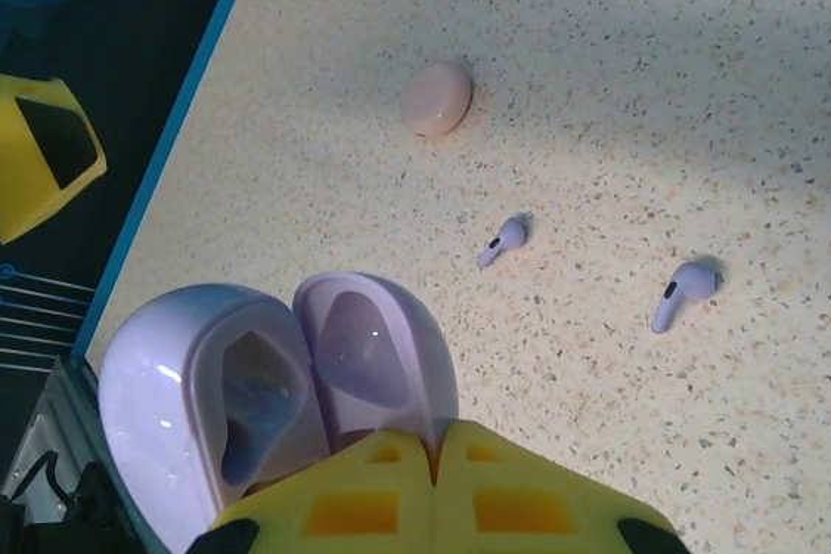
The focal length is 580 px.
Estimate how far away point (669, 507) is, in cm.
22.1
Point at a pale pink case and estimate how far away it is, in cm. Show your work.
Pixel: (437, 98)
Edge pixels: (415, 132), (460, 63)
Size in the image = sqrt((460 - 415)^2 + (132 - 63)^2) = 82 px
Real size: about 5.0 cm
Depth = focal length * real size / size in the image = 580 * 5.0 / 82 = 35.4 cm
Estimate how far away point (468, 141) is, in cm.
34.9
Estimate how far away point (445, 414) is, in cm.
8.4
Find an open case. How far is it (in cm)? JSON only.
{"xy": [272, 396], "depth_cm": 8.7}
